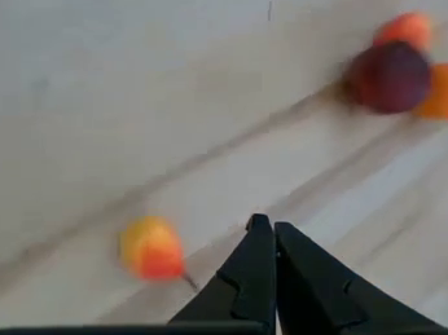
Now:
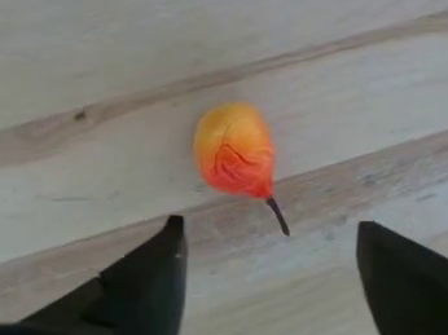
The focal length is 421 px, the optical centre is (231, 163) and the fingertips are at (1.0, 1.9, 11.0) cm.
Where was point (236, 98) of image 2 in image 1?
[145, 212]
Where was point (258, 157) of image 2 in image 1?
[171, 249]
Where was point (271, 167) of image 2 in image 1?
[180, 253]
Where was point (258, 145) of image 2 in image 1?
[169, 241]
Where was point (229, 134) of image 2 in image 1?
[150, 239]
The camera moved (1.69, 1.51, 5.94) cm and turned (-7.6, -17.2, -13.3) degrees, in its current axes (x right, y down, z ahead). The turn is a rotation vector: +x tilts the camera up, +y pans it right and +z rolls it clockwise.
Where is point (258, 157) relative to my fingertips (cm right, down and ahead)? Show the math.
In image 1: (171, 249)
Lens distortion: small
Without the rotation = (171, 249) rotated by (7.6, 17.2, 13.3) degrees = (286, 191)
Parallax in y = 191 - 157 = 34 px
Pixels from centre = 191 - 163 = 28 px
Depth = (focal length * move down - pixels from centre * move ahead) / parallax = (421 * 1.51 - 28 * 5.94) / 34 = (635.71 - 166.32) / 34 = 469.39 / 34 = 13.8 cm
Right of the camera = (x - centre x) * depth / focal length = (258 - 231) * 13.8 / 421 = 0.9 cm
Down from the camera = (y - centre y) * depth / focal length = (157 - 163) * 13.8 / 421 = -0.2 cm
From the fingertips = (right, down, depth) - fingertips = (0.9, -0.2, 13.8) - (1.0, 1.9, 11.0) = (-0.1, -2.1, 2.8) cm
Is that point where the fingertips would close? no
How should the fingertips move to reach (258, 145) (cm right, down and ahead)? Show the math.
In image 1: (169, 241)
Lens distortion: small
Without the rotation = (169, 241) rotated by (7.6, 17.2, 13.3) degrees = (286, 183)
Parallax in y = 183 - 145 = 38 px
Pixels from centre = 183 - 163 = 20 px
Depth = (focal length * move down - pixels from centre * move ahead) / parallax = (421 * 1.51 - 20 * 5.94) / 38 = (635.71 - 118.8) / 38 = 516.91 / 38 = 13.6 cm
Right of the camera = (x - centre x) * depth / focal length = (258 - 231) * 13.6 / 421 = 0.9 cm
Down from the camera = (y - centre y) * depth / focal length = (145 - 163) * 13.6 / 421 = -0.6 cm
From the fingertips = (right, down, depth) - fingertips = (0.9, -0.6, 13.6) - (1.0, 1.9, 11.0) = (-0.1, -2.5, 2.6) cm
Is that point where the fingertips would close? no
